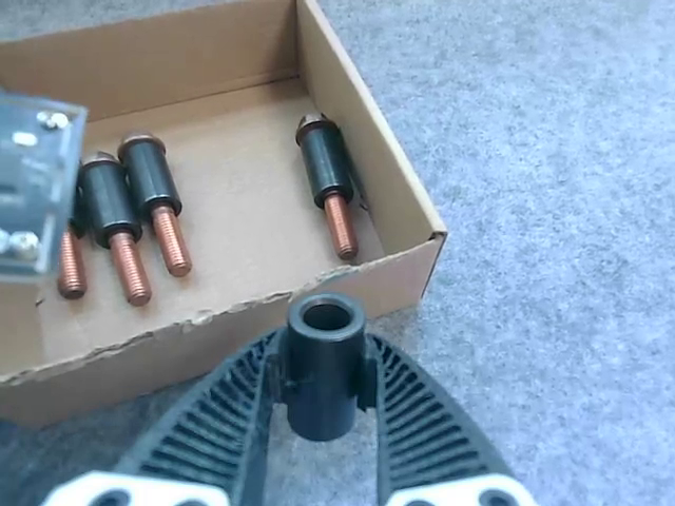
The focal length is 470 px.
Based on this photo, what's the distance between point (420, 56) and point (653, 96), in mm?
Around 133 millimeters.
With the upright black sleeve near (322, 364) as zero, what's the depth of point (420, 56), in mm?
Around 167 millimeters.
I need to know which of point (347, 43) and point (252, 214) is farther from the camera.
Point (347, 43).
Which one is more distant from the lens: point (347, 18) or point (564, 290)?
Point (347, 18).
